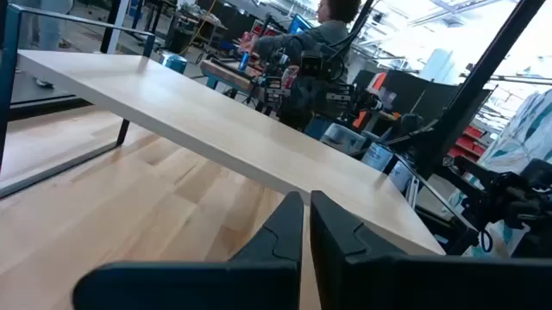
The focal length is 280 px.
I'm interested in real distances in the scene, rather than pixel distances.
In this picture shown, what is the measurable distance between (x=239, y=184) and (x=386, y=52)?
4.188 meters

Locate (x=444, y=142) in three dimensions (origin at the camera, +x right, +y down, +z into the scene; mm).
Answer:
(430, -39, 715)

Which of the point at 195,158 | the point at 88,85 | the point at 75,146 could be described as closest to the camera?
the point at 88,85

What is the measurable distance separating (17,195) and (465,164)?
0.877 metres

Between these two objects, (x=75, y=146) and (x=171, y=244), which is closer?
(x=171, y=244)

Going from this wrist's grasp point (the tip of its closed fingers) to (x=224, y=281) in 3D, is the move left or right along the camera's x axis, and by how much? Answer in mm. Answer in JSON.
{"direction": "left", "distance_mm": 17}

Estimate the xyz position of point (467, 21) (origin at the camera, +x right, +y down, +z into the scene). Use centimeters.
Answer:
(263.1, -188.9, 382.1)

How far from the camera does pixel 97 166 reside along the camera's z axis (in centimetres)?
37.9

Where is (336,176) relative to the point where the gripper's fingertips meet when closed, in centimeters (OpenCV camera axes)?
(5.5, 0.2, 19.8)

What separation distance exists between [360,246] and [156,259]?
11.15 inches

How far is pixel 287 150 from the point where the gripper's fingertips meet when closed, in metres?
0.207

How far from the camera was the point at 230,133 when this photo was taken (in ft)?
0.914

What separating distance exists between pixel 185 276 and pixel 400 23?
15.186ft

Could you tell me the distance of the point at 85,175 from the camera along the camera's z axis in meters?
0.355

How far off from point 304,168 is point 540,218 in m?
0.652

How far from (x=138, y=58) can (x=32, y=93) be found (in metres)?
0.209

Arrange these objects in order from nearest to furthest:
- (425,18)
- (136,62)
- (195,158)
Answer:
1. (136,62)
2. (195,158)
3. (425,18)

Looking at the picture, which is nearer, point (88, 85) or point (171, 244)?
point (88, 85)

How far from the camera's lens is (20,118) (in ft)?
1.304

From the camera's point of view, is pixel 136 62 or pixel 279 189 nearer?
pixel 279 189

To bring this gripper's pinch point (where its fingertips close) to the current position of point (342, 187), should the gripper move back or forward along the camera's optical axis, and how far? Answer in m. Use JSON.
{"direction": "forward", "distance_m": 0.171}

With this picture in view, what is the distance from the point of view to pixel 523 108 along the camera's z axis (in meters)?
2.420

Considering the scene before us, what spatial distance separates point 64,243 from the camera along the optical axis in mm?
259

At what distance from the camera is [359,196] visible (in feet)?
0.903

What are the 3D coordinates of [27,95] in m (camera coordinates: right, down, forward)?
(-0.388, -0.097, 0.428)

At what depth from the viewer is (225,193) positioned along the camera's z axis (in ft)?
1.538

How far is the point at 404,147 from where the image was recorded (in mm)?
742
